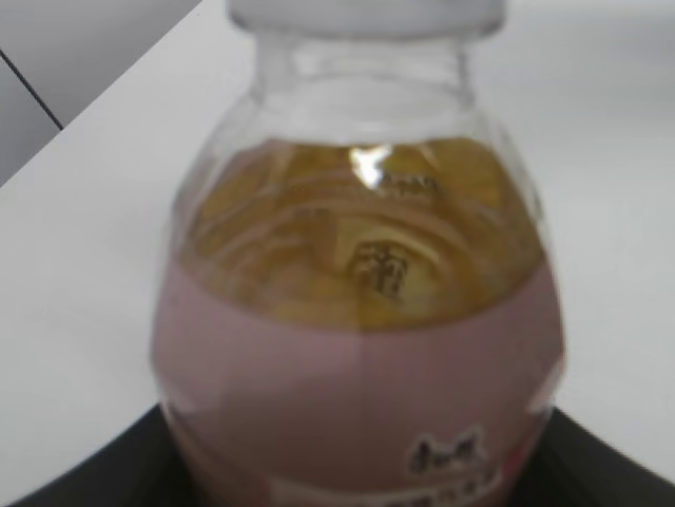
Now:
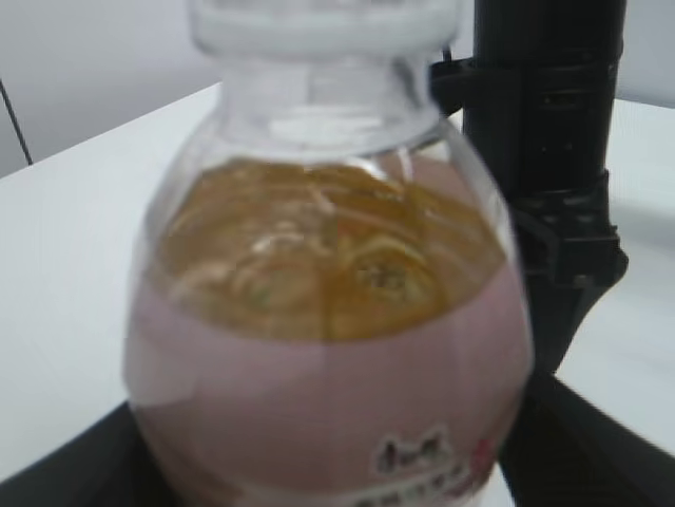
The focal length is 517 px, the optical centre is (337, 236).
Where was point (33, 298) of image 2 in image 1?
[106, 265]
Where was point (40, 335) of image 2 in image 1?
[123, 297]
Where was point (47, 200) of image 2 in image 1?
[88, 166]
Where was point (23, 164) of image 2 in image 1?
[54, 129]
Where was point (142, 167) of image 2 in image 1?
[163, 110]
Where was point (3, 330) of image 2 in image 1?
[91, 299]
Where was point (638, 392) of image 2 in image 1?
out of view
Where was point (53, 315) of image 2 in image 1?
[128, 277]
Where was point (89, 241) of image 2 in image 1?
[137, 199]
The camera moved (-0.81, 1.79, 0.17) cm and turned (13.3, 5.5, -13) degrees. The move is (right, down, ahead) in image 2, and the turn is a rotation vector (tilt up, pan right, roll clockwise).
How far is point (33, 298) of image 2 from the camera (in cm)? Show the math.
Same point in image 1: (106, 265)
Lens distortion: small
Without the rotation = (106, 265) rotated by (-13.3, -5.5, 13) degrees = (21, 329)
Shift in y = 329 − 298 = 31 px
Pixels from centre = 329 − 236 = 93 px
Depth = (focal length × move down − pixels from centre × move ahead) ÷ shift = (517 × 1.79 − 93 × 0.17) ÷ 31 = (925.43 − 15.81) ÷ 31 = 909.62 ÷ 31 = 29.3 cm
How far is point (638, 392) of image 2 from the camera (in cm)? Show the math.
Same point in image 1: out of view, so can't triangulate
Depth ≈ 24.5 cm
